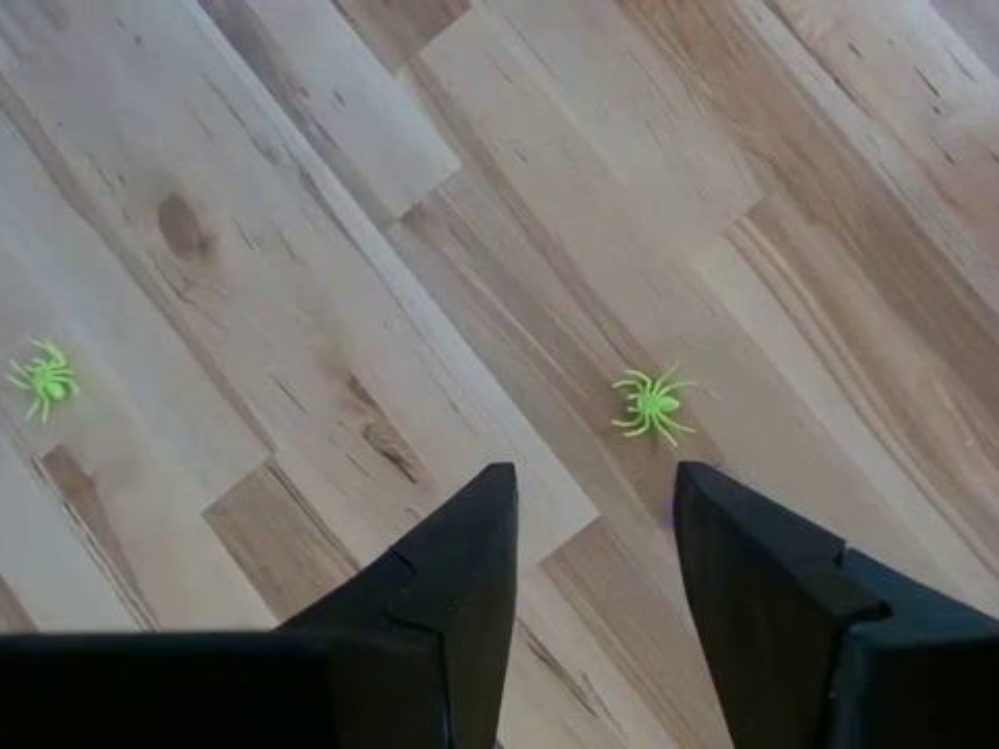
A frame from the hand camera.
aligned with the green spider at 654,404 within 4 cm?
Answer:
No.
How far ahead of your fingertips is the green spider at 654,404, counting only the way the gripper faces? Tell me briefly.
Answer:
Something like 14.8 cm.
